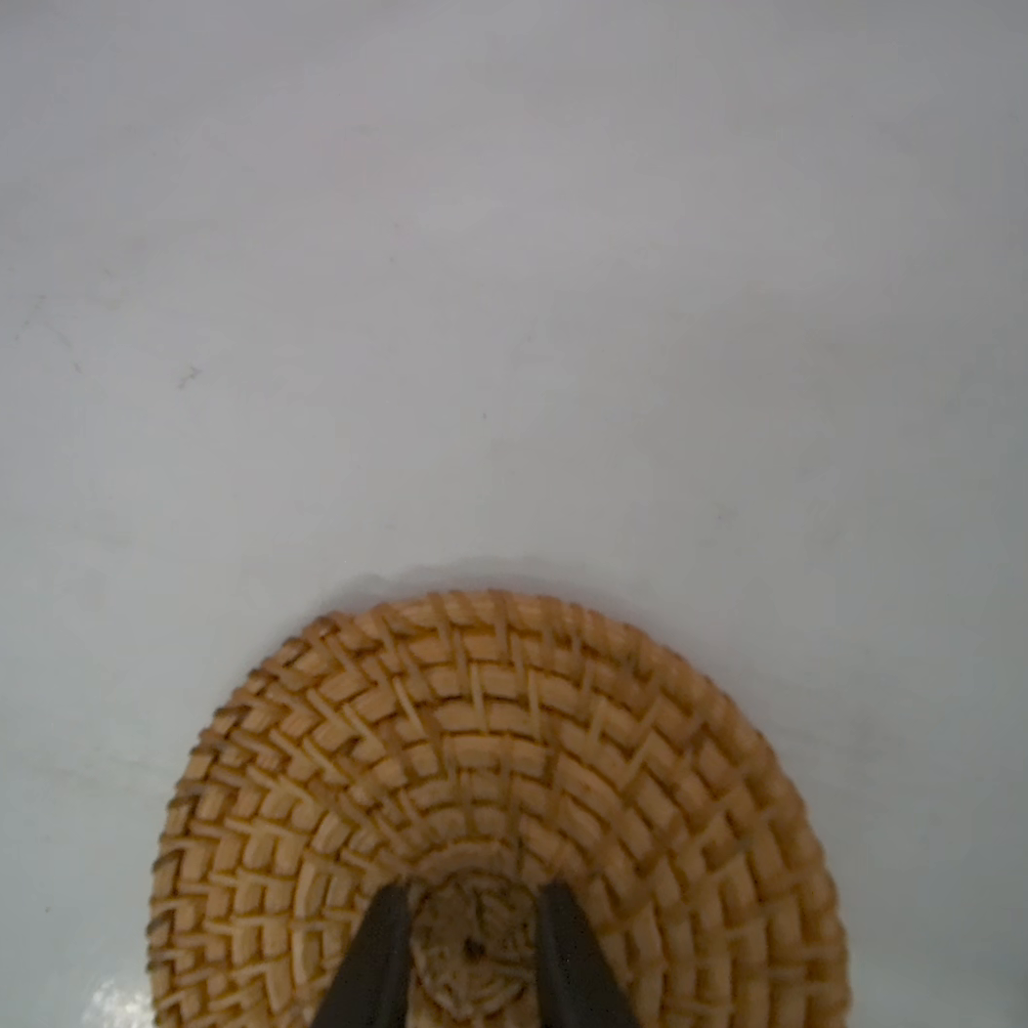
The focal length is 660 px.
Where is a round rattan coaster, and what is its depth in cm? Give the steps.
Pixel: (475, 747)
Edge pixels: (155, 879), (831, 882)
Size in pixels = sqrt((831 - 155)^2 + (882 - 879)^2) = 676 px
Physical size: about 10.1 cm
Distance = focal length * physical size / size in pixels = 660 * 10.1 / 676 = 9.9 cm
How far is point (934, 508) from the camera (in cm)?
9.4
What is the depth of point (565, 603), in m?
0.097
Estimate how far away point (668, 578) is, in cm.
9.9
